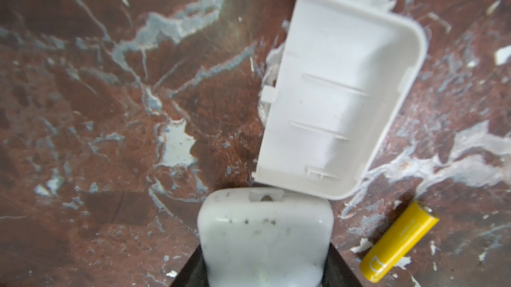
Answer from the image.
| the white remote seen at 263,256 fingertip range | 21 mm |
